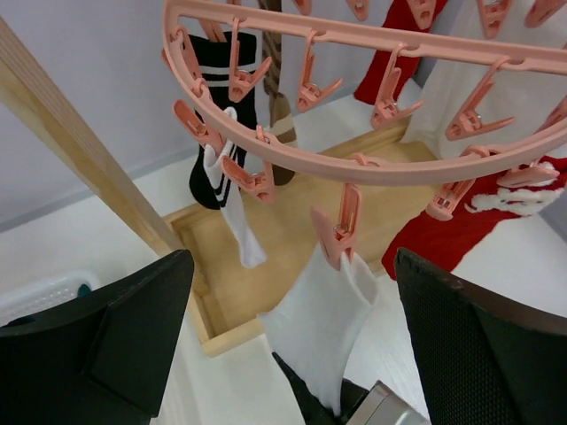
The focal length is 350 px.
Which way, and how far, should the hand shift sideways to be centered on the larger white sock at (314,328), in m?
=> Right by 0.020 meters
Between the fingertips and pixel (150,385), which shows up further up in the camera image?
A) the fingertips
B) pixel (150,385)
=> A
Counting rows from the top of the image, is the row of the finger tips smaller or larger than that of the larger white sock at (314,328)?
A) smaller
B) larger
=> A
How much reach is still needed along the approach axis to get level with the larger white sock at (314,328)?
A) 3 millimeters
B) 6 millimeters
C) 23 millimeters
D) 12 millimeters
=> C
